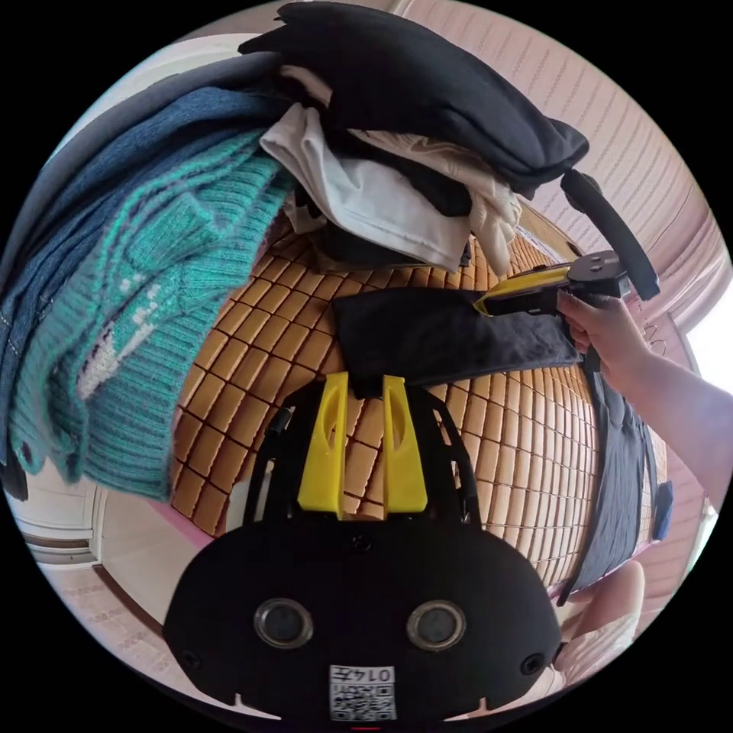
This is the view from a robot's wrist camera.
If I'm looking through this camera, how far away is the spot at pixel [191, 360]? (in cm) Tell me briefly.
I'd estimate 11 centimetres.
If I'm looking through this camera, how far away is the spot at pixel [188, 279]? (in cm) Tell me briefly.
I'd estimate 9 centimetres.
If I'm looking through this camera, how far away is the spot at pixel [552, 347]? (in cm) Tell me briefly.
I'd estimate 30 centimetres.
